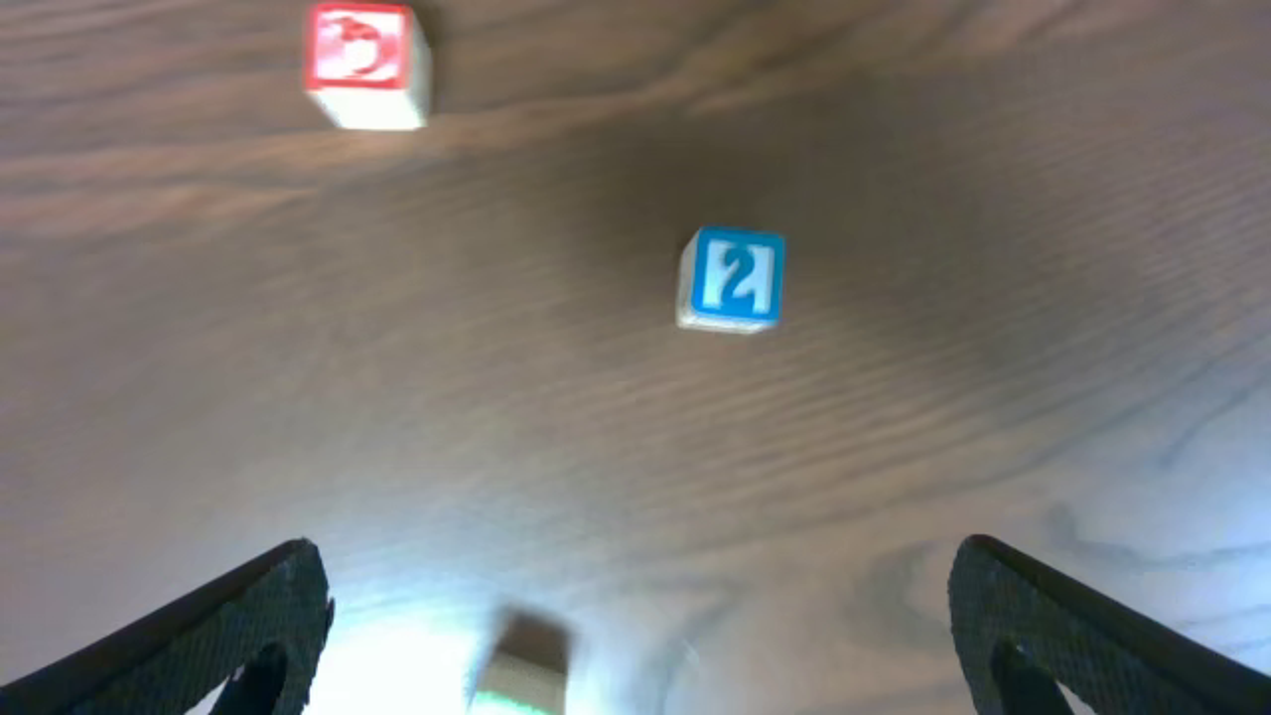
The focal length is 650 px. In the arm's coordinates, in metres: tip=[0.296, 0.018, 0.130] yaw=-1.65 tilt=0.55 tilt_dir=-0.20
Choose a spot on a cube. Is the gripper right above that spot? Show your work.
Cube: pixel (735, 259)
Going straight down, the gripper lands at: (601, 495)
Gap right in the picture ~ 0.042 m
Gap up in the picture ~ 0.080 m
Picture right, in the arm's axes = (cos(yaw), sin(yaw)) = (cos(-1.65), sin(-1.65)) = (-0.079, -0.997)
Picture up, in the arm's axes = (-sin(yaw), cos(yaw)) = (0.997, -0.079)
Move = gap right * picture right + gap up * picture up = 0.042 * (-0.079, -0.997) + 0.080 * (0.997, -0.079) = (0.076, -0.048) m
Target = tip + move = (0.296, 0.018) + (0.076, -0.048) = (0.372, -0.030) m
Length of the move = sqrt(0.076**2 + (-0.048)**2) = 0.090 m
Lined up (within 0.02 m)? 0.090 >= 0.02, so no
